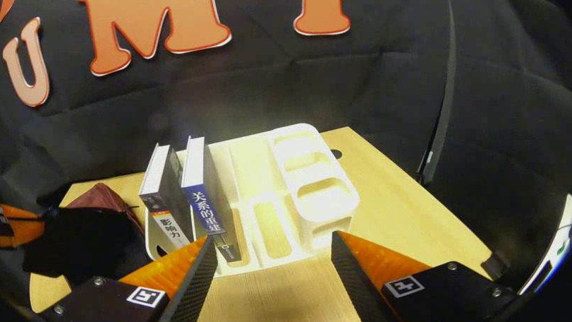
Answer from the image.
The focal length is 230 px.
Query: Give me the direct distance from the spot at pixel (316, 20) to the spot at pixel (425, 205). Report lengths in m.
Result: Roughly 0.569 metres.
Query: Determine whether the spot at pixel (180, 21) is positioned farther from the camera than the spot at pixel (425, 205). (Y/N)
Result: N.
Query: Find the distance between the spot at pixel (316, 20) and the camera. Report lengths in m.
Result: 0.449 metres, roughly.
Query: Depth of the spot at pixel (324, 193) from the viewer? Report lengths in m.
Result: I'd say 0.372 metres.
